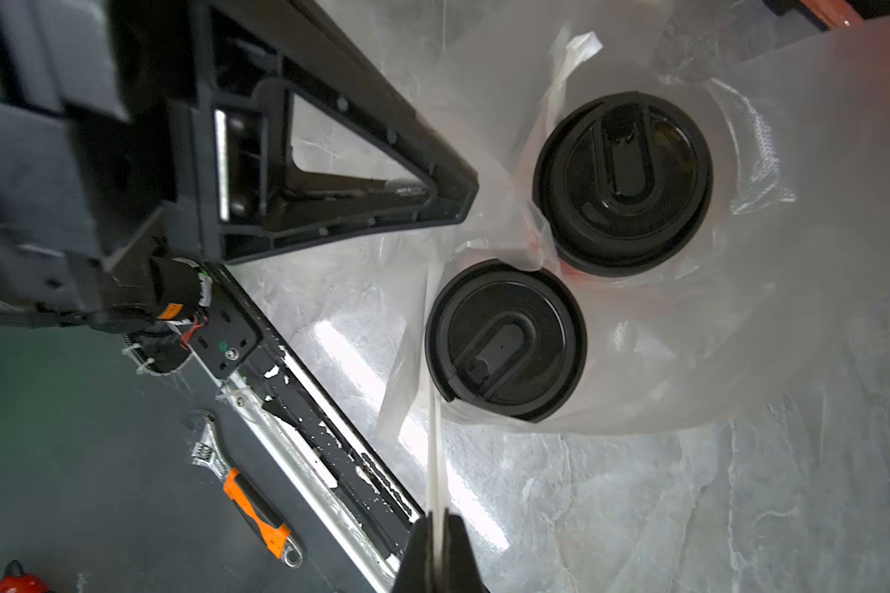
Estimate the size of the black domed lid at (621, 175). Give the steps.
Physical size ≈ 8.9 cm
Opposite edges: (588, 103), (662, 262)
Size in the image = sqrt((662 - 588)^2 + (262 - 103)^2) = 175 px
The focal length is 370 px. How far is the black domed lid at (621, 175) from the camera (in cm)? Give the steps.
Depth = focal length * physical size / size in the image = 370 * 8.9 / 175 = 18.8 cm
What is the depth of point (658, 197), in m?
0.184
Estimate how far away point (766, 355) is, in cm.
33.5
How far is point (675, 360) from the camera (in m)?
0.348
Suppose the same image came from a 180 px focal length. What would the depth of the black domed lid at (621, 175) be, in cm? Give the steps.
Depth = focal length * physical size / size in the image = 180 * 8.9 / 175 = 9.2 cm
